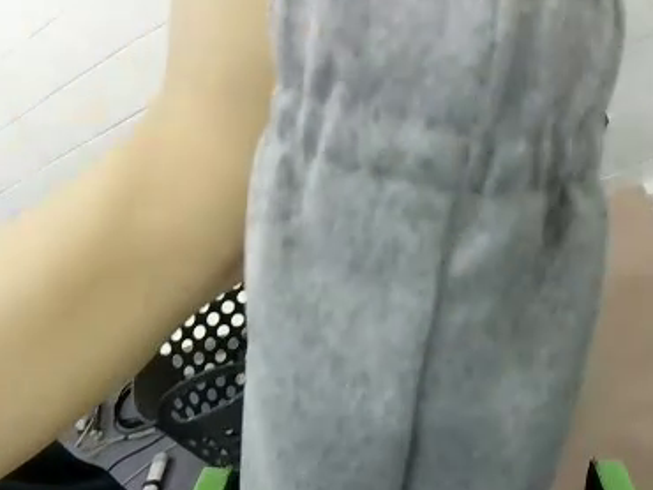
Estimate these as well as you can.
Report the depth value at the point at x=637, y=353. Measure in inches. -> 23.3 in
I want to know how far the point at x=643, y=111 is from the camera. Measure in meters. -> 1.726 m
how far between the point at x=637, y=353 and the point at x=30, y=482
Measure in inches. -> 24.6 in
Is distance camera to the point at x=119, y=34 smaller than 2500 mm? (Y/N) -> Y
